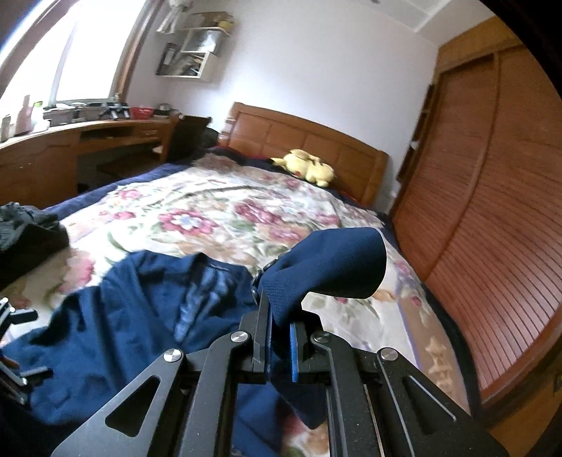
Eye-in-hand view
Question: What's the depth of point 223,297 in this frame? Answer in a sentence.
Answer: I'd estimate 47.2 cm.

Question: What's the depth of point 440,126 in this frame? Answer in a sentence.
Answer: I'd estimate 104.1 cm.

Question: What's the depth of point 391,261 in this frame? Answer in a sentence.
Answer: I'd estimate 82.6 cm.

